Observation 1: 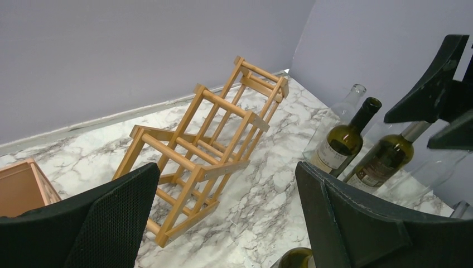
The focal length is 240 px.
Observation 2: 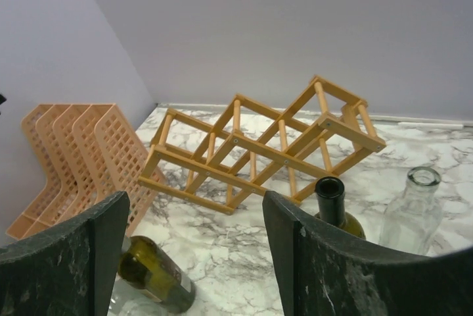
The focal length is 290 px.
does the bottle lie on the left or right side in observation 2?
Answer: left
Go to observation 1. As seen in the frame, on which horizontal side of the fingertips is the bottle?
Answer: right
